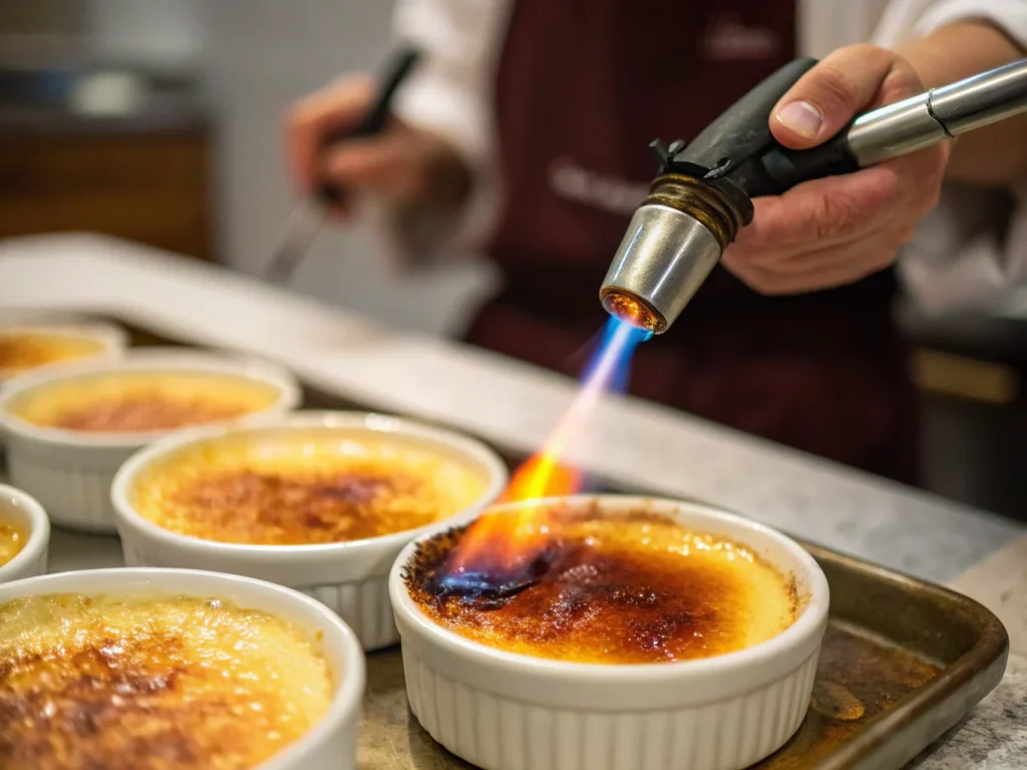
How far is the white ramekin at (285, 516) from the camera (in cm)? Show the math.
Opposite edges: (112, 501), (505, 472)
Physical size ≈ 11.0 cm
Size in the image = √((505 - 112)² + (501 - 472)²) = 394 px
Focal length ≈ 1660 px
Depth = focal length · physical size / size in the image = 1660 · 11.0 / 394 = 46.3 cm
